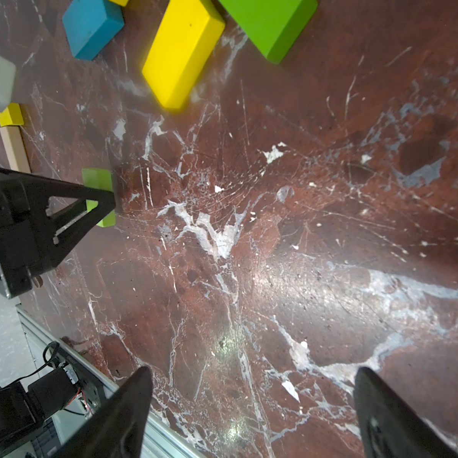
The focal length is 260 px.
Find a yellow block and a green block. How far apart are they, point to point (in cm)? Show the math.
Yellow block: at (192, 24), depth ≈ 14.5 cm
Green block: at (274, 21), depth ≈ 12.1 cm
Gap in the image plane ≈ 4.7 cm
Depth gap = 14.5 − 12.1 = 2.4 cm
Total distance = √(gap in the image plane² + depth gap²) = √(4.7² + 2.4²) = 5.3 cm
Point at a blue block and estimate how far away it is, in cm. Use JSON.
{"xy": [93, 23], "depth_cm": 19.2}
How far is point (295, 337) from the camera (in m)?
0.181
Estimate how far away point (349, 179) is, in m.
0.135
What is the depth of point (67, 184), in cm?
19.9
